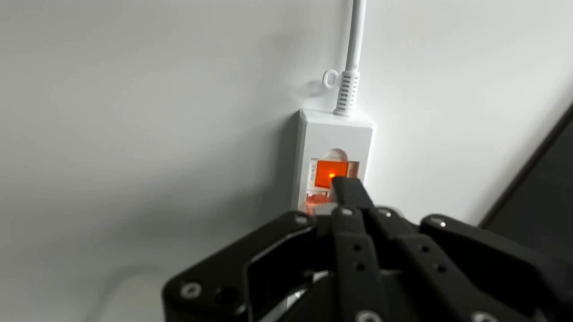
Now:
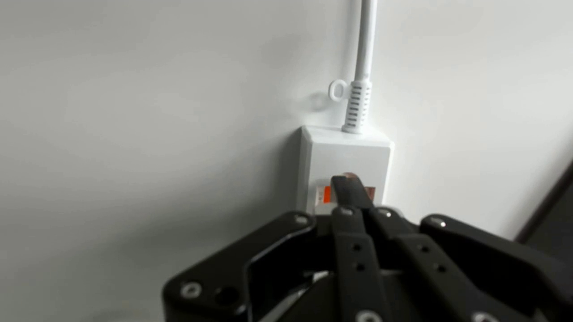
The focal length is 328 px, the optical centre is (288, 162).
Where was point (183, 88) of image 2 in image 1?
[197, 74]
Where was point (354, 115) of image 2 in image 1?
[344, 100]
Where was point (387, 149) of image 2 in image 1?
[370, 129]
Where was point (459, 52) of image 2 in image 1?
[438, 47]
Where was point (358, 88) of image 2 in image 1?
[348, 77]
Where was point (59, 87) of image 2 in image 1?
[91, 71]
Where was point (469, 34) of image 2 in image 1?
[446, 31]
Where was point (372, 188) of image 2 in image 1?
[357, 163]
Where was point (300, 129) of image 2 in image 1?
[298, 112]
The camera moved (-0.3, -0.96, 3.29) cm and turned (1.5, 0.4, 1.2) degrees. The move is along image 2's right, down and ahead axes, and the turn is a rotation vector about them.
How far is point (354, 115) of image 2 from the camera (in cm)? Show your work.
Same point in image 1: (344, 100)
Lens distortion: small
With the camera's turn undone = (344, 100) rotated by (-1.5, -0.4, -1.2) degrees = (340, 108)
Disparity in x = 340 - 354 = -14 px
Pixels from centre = 340 - 288 = 52 px
Depth = (focal length · move right - pixels from centre · move ahead) / disparity = (328 · (-0.3) - 52 · 3.29) / (-14) = (-98.4 - 171.08) / (-14) = -269.48 / (-14) = 19.2 cm
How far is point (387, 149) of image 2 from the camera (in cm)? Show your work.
Same point in image 1: (370, 129)
Lens distortion: small
With the camera's turn undone = (370, 129) rotated by (-1.5, -0.4, -1.2) degrees = (367, 136)
Disparity in x = 367 - 387 = -20 px
Pixels from centre = 367 - 288 = 79 px
Depth = (focal length · move right - pixels from centre · move ahead) / disparity = (328 · (-0.3) - 79 · 3.29) / (-20) = (-98.4 - 259.91) / (-20) = -358.31 / (-20) = 17.9 cm
